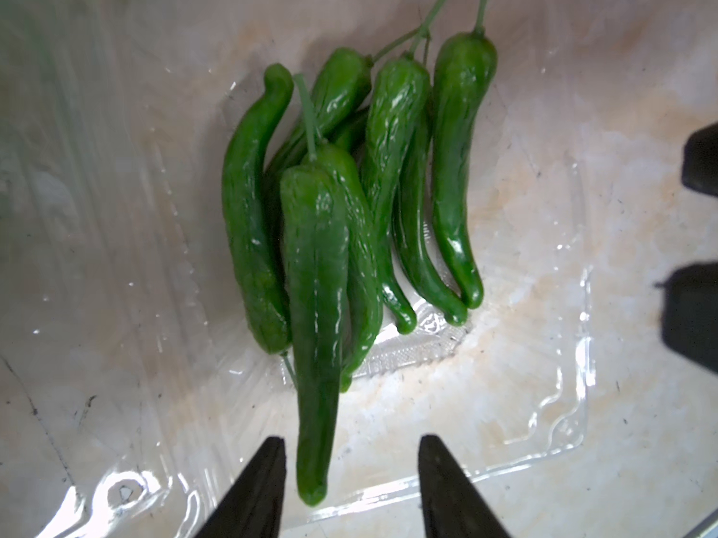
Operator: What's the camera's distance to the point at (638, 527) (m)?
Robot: 0.199
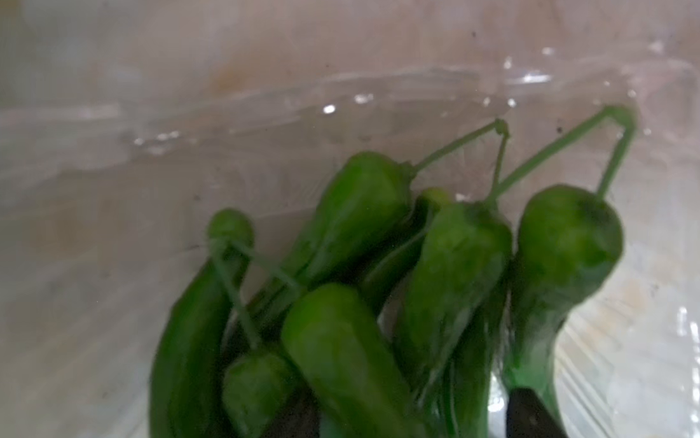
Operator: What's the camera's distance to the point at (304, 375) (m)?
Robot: 0.092
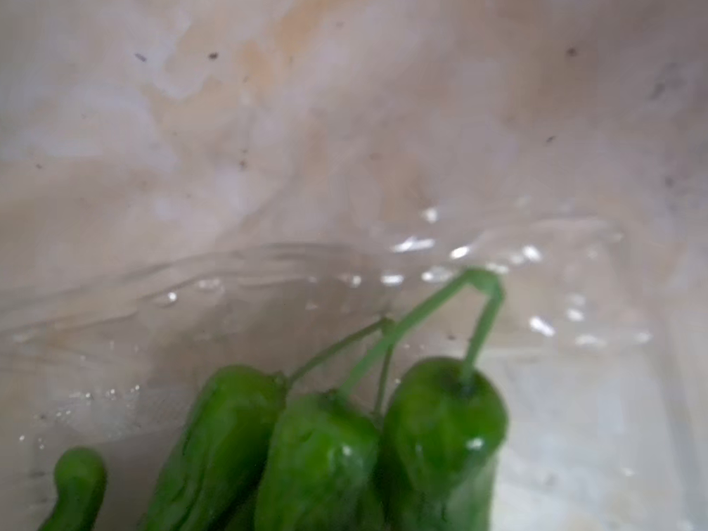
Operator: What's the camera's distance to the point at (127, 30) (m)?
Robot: 0.114
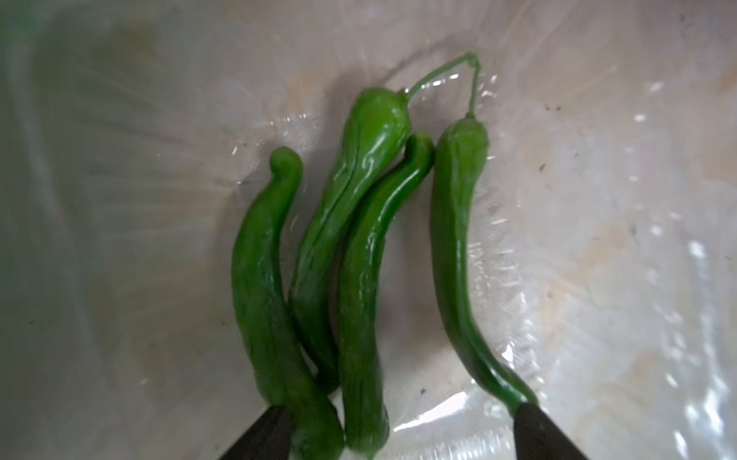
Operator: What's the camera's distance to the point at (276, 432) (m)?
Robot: 0.089
